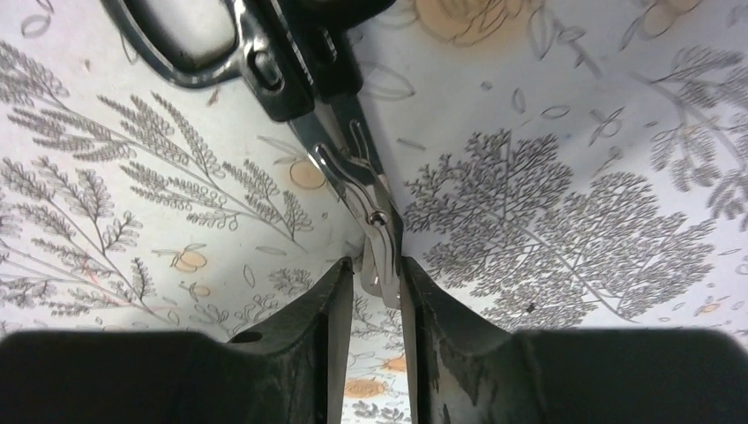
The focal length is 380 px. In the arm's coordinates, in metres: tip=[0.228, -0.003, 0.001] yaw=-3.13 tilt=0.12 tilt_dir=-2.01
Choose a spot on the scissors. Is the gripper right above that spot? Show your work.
Scissors: at (289, 56)
Going straight down, the gripper lands at: (375, 263)
Gap right in the picture ≈ -0.019 m
Gap up in the picture ≈ 0.081 m
Picture right, in the arm's axes = (cos(yaw), sin(yaw)) = (cos(-3.13), sin(-3.13)) = (-1.000, -0.012)
Picture up, in the arm's axes = (-sin(yaw), cos(yaw)) = (0.012, -1.000)
Move = gap right * picture right + gap up * picture up = -0.019 * (-1.000, -0.012) + 0.081 * (0.012, -1.000) = (0.020, -0.081) m
Target = tip + move = (0.228, -0.003) + (0.020, -0.081) = (0.248, -0.084) m
Length of the move = sqrt(0.020^2 + (-0.081)^2) = 0.083 m
Lined up (within 0.02 m)? 0.083 >= 0.02, so no
